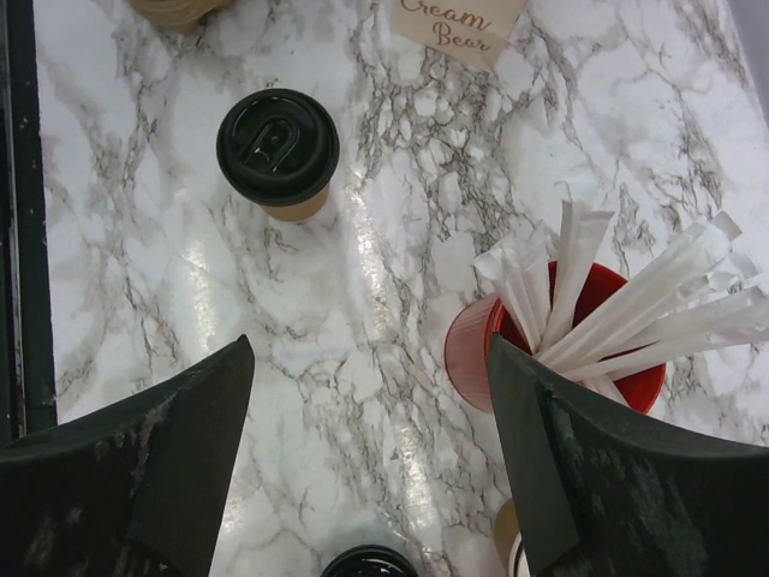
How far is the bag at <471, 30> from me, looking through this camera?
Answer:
Roughly 426 mm.
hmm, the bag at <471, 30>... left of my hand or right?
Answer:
That's right.
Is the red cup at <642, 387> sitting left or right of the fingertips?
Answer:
The red cup at <642, 387>? right.
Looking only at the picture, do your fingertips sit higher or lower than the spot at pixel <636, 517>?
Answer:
The fingertips are higher in the picture.
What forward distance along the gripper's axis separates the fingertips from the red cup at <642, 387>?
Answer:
About 56 mm, forward only.
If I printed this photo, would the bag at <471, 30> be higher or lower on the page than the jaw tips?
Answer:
In the photo, the bag at <471, 30> appears higher than the jaw tips.
